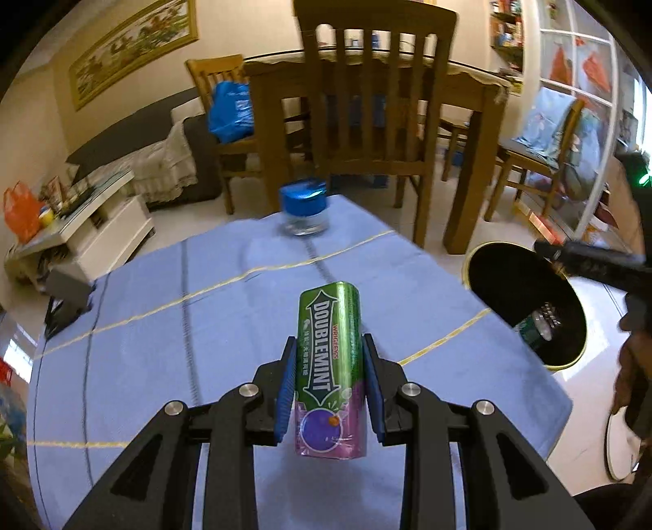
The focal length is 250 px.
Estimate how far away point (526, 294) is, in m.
0.367
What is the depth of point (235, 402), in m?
0.069
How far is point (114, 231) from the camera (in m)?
0.947
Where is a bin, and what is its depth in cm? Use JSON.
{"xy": [513, 293], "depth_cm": 39.0}
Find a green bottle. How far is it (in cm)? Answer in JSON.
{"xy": [538, 326], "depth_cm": 29.9}
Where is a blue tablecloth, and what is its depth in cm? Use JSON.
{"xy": [183, 326], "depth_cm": 23.3}
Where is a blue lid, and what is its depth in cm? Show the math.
Location: (303, 208)
Edges: (280, 200), (326, 195)
Size in the image = √((326 - 280)² + (200 - 195)²) = 46 px
Actual size ≈ 6.0 cm
Depth = focal length · actual size / size in the image = 250 · 6.0 / 46 = 32.6 cm
